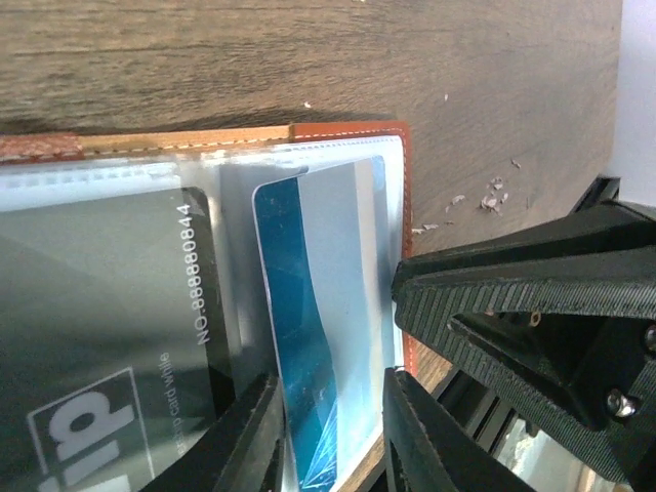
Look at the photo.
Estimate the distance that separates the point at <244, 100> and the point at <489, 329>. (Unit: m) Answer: They're about 0.099 m apart.
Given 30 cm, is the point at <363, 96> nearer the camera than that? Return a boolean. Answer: True
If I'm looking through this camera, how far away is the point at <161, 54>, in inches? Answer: I'd say 3.0 in.
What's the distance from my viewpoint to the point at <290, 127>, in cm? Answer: 9.6 cm, roughly.
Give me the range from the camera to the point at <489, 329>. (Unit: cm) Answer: 12.8 cm or so.
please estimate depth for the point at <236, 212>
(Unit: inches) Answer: 3.2 in or so.
